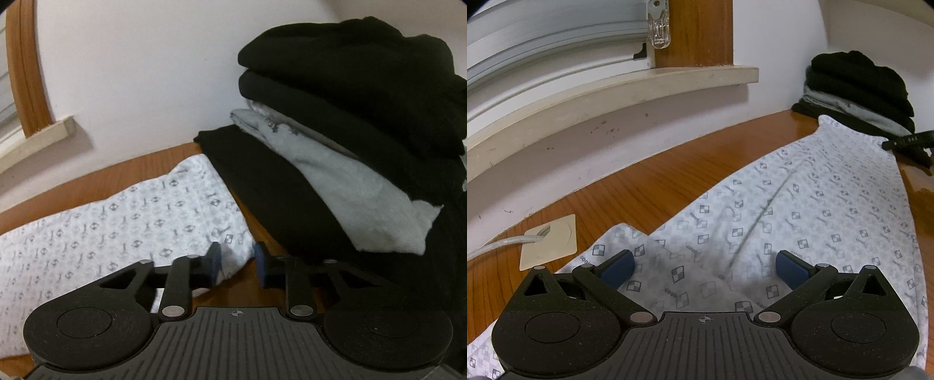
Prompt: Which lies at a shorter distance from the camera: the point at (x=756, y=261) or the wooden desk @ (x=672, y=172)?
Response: the point at (x=756, y=261)

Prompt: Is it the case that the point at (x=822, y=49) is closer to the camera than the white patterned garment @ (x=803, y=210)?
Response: no

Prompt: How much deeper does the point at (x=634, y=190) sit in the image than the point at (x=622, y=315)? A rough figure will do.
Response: 17 cm

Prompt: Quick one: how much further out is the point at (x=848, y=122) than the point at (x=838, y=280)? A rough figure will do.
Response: 35 cm

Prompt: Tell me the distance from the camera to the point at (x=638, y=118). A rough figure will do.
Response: 26 cm

